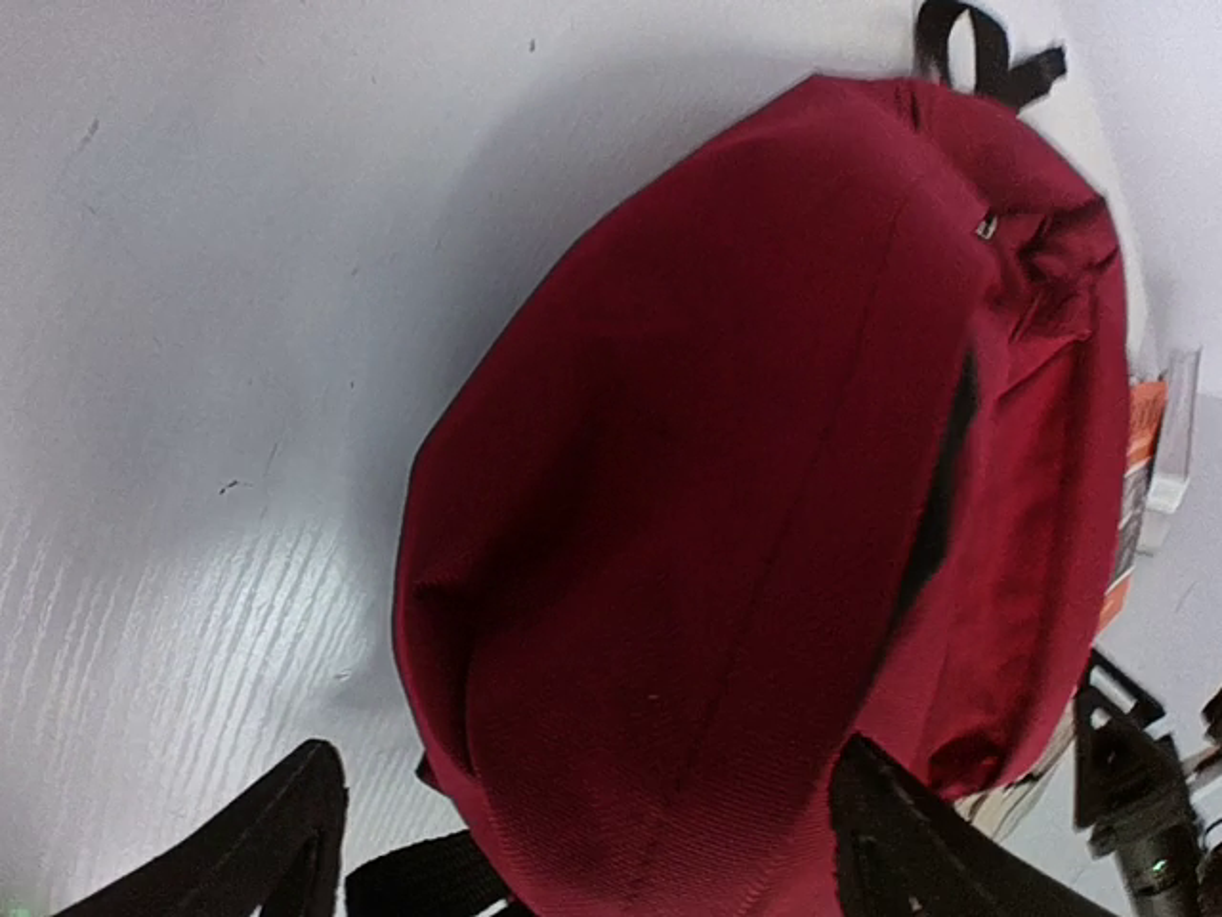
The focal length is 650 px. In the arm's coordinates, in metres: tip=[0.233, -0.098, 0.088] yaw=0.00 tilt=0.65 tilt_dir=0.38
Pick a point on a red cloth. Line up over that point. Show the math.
Red cloth: pixel (816, 239)
Spot straight below the gripper: (490, 675)
Error right in the picture: about 0.075 m
Error up in the picture: about 0.086 m
Picture right, in the arm's axes = (cos(yaw), sin(yaw)) = (cos(0.00), sin(0.00)) = (1.000, 0.000)
Picture up, in the arm's axes = (-sin(yaw), cos(yaw)) = (0.000, 1.000)
Move = error right * picture right + error up * picture up = 0.075 * (1.000, 0.000) + 0.086 * (0.000, 1.000) = (0.075, 0.086) m
Goal = tip + move = (0.233, -0.098) + (0.075, 0.086) = (0.308, -0.012) m
Distance to move = sqrt(0.075^2 + 0.086^2) = 0.114 m
Already lined up (within 0.02 m)? 0.114 >= 0.02, so no
